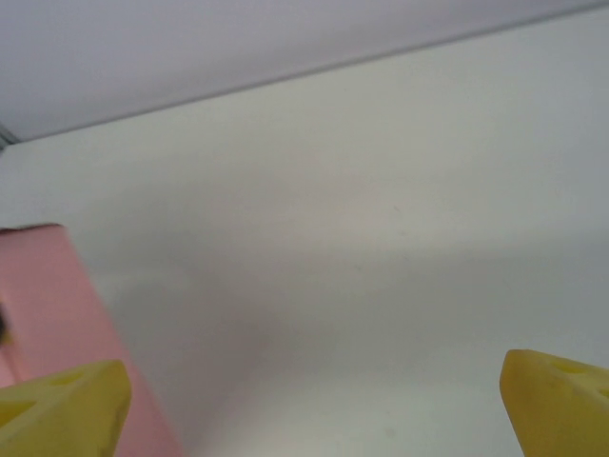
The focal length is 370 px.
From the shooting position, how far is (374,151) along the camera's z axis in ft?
1.360

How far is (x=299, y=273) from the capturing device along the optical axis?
35.6 cm

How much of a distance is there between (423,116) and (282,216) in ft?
0.648

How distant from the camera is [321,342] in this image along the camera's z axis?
312 mm

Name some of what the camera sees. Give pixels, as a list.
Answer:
- pink card [49,304]

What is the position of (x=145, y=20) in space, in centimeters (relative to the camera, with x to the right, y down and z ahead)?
(-22.4, -28.9, 51.2)

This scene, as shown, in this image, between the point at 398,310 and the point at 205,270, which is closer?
the point at 398,310

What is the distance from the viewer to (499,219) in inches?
12.79

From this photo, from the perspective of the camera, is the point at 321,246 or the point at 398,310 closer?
the point at 398,310

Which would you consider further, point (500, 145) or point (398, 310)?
point (500, 145)

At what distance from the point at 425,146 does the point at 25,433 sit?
0.396 meters

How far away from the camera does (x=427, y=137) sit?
402 mm

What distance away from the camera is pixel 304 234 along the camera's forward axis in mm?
380

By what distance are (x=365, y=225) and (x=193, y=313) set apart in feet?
0.626

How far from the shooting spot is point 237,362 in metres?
0.324

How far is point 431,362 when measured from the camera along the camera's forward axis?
278 millimetres

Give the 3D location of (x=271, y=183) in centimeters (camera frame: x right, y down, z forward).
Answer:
(-4.1, -5.3, 43.6)

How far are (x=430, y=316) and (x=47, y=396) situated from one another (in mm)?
273
